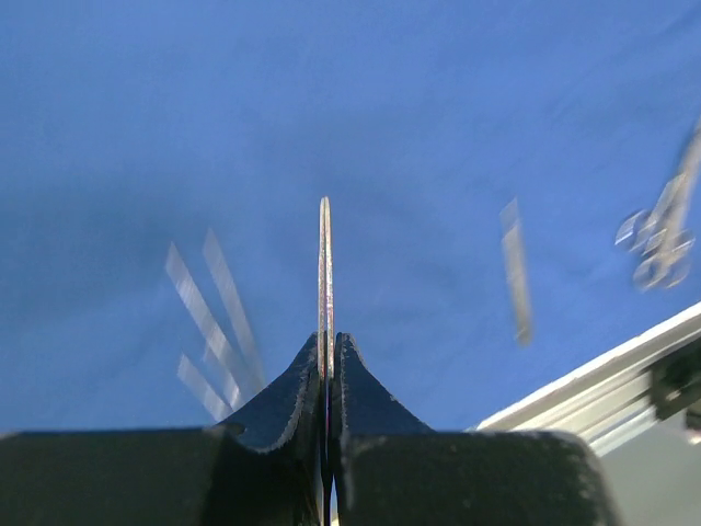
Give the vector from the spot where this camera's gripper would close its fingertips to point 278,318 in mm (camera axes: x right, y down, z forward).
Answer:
(-39, 6, 106)

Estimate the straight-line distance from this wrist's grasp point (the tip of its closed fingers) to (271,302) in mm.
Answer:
110

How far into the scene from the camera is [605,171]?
319 millimetres

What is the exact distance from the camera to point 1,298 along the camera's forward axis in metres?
0.200

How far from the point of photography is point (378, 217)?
0.852 feet

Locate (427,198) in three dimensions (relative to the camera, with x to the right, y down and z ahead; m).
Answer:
(0.044, -0.042, 0.268)

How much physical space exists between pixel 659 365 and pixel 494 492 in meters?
0.496

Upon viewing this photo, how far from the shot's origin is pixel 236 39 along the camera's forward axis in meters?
0.205

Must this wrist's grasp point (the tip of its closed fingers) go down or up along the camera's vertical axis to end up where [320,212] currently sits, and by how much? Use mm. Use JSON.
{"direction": "up", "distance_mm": 56}

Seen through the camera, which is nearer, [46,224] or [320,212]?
[46,224]

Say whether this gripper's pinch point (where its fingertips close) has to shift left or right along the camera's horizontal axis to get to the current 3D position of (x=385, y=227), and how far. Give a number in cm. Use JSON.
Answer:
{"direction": "right", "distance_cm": 2.5}

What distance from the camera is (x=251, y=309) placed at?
0.809 feet

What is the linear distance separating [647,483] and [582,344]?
25.1 centimetres

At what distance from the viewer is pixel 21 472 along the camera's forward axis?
31 mm

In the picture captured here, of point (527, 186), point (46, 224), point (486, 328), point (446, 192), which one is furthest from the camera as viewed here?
point (486, 328)

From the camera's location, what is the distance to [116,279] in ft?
0.707

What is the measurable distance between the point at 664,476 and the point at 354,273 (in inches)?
19.02

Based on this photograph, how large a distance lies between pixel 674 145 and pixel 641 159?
0.037 meters

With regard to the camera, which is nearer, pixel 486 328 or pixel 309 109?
pixel 309 109

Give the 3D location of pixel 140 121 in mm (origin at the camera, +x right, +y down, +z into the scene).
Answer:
(-102, -69, 200)

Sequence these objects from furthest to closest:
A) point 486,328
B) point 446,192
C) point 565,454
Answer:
point 486,328 > point 446,192 > point 565,454

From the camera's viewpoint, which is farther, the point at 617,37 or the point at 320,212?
the point at 617,37

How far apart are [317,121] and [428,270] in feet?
0.393

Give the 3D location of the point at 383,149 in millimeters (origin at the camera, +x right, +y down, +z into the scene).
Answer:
(15, -68, 248)

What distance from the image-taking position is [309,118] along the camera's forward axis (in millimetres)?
228

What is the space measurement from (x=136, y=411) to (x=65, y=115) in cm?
15.7

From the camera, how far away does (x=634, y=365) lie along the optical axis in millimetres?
410
